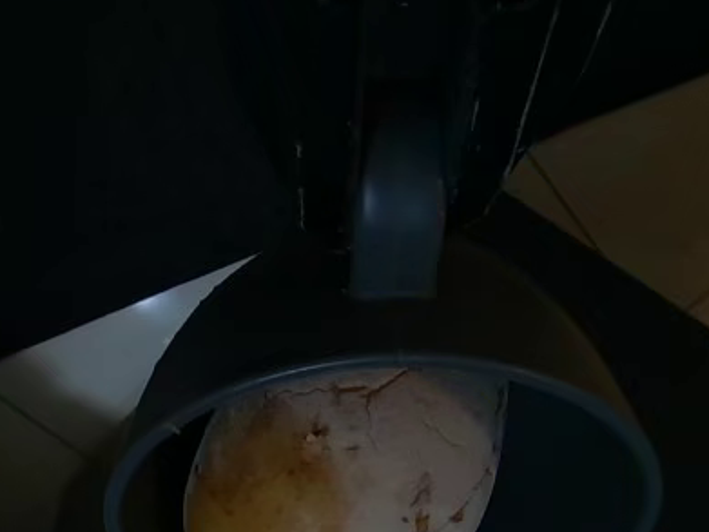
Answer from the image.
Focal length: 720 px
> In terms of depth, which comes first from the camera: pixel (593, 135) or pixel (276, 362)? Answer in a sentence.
Pixel (276, 362) is closest.
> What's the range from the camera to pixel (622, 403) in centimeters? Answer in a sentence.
I'd say 8.8 cm.
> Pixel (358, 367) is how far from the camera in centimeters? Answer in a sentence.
Pixel (358, 367) sits about 7.3 cm away.
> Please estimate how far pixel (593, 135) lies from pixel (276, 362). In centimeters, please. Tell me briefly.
Around 76.1 cm, point to point.
